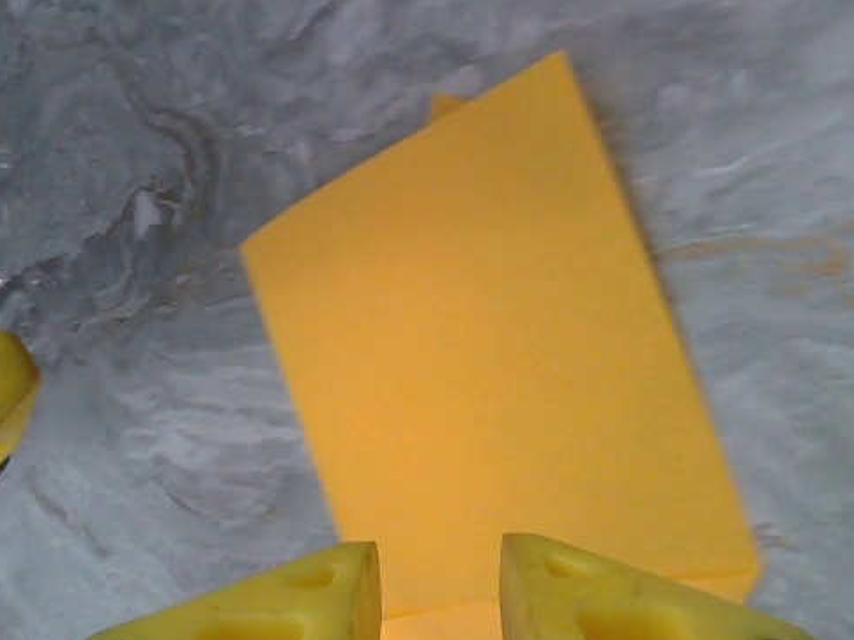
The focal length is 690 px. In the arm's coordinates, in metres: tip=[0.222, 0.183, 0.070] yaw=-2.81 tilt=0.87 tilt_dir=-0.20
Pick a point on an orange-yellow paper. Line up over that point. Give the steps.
Orange-yellow paper: at (488, 372)
Where the gripper would land: (641, 483)
Offset right in the picture ≈ -0.034 m
Offset up in the picture ≈ 0.019 m
Picture right, in the arm's axes = (cos(yaw), sin(yaw)) = (cos(-2.81), sin(-2.81)) = (-0.946, -0.326)
Picture up, in the arm's axes = (-sin(yaw), cos(yaw)) = (0.326, -0.946)
Move = offset right × picture right + offset up × picture up = -0.034 × (-0.946, -0.326) + 0.019 × (0.326, -0.946) = (0.038, -0.007) m
Goal = tip + move = (0.222, 0.183) + (0.038, -0.007) = (0.260, 0.176) m
Distance to move = √(0.038² + (-0.007)²) = 0.039 m
Already lined up (within 0.02 m)? 0.039 ≥ 0.02, so no
